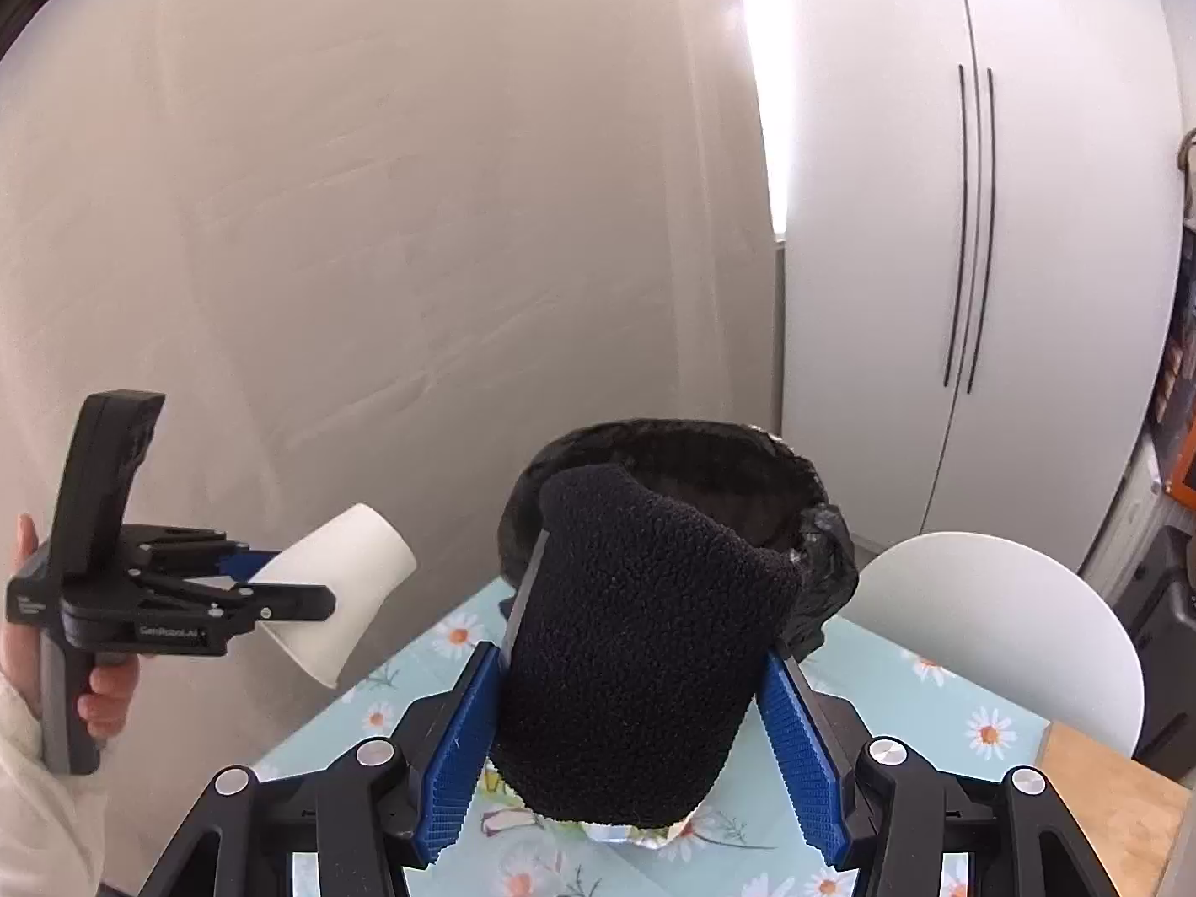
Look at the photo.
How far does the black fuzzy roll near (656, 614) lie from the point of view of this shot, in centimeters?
10.2 cm
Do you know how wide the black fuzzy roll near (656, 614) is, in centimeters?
5.3 cm
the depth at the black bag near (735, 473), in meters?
0.463 m
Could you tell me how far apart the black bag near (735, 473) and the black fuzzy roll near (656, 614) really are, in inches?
14.9 in
